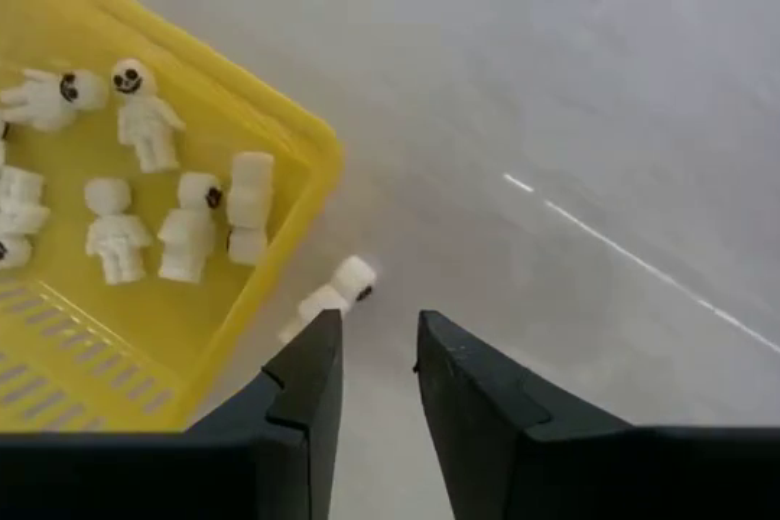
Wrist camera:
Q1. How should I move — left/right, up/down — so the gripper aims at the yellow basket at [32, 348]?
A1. 107mm left, then 20mm down

